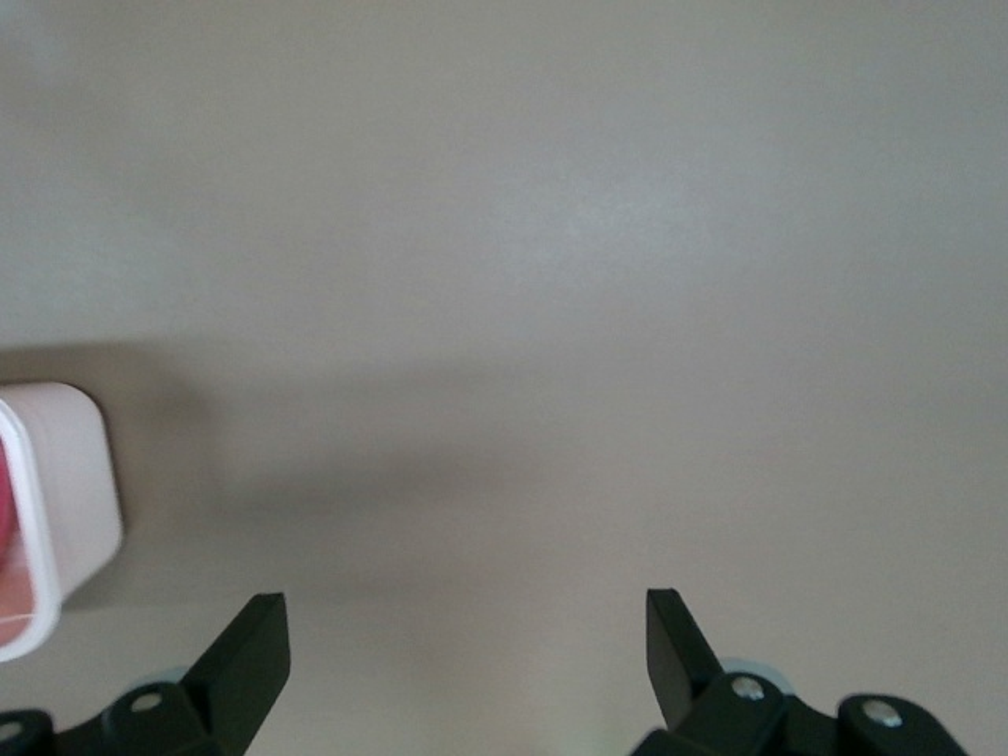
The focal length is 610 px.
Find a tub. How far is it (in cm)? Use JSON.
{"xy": [49, 504], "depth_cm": 49.2}
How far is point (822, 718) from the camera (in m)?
0.10
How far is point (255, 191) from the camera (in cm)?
57.6
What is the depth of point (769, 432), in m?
0.61
